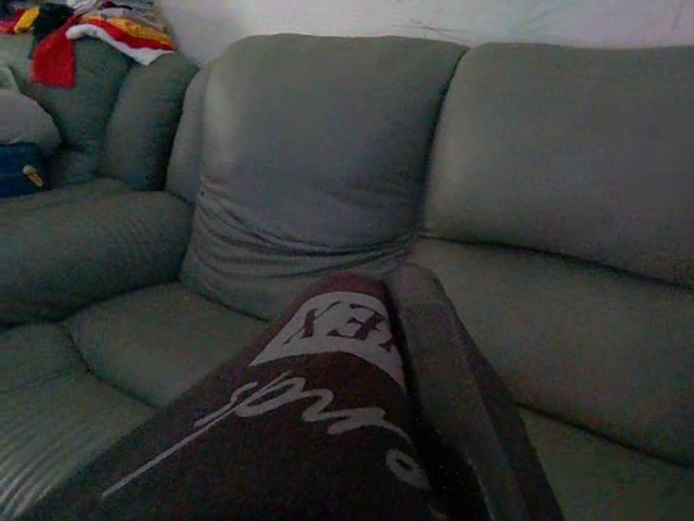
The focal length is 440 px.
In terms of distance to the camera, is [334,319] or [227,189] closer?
[334,319]

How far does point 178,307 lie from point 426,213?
496 millimetres

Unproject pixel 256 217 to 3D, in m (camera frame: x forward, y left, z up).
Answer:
(0.827, 0.171, 0.070)

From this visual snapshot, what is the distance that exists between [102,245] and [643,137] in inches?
36.15

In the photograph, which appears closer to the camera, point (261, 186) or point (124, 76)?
point (261, 186)

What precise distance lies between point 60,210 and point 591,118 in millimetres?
984

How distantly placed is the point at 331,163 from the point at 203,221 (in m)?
0.311

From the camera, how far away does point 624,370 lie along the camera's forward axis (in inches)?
23.18

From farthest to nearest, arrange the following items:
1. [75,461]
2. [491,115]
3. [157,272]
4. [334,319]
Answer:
[157,272] > [491,115] > [75,461] > [334,319]

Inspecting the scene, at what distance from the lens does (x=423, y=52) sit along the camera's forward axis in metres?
0.782

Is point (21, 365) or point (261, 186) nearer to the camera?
point (21, 365)

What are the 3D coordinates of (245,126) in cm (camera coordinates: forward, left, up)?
(85.7, 19.9, 25.2)

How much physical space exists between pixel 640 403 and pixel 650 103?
40.6 cm

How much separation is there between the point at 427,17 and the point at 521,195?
497mm

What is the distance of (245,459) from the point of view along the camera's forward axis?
2.20 inches

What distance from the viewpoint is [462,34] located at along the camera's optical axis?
34.88 inches

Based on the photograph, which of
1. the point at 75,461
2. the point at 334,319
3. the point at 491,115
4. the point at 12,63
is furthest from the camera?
the point at 12,63

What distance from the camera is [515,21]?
2.691 ft

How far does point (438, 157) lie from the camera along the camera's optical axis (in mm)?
751

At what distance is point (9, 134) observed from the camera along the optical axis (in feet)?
3.413

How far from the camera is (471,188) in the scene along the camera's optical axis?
705 millimetres

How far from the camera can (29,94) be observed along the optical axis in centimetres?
114.9

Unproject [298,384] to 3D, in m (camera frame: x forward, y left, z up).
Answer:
(0.068, 0.008, -0.021)
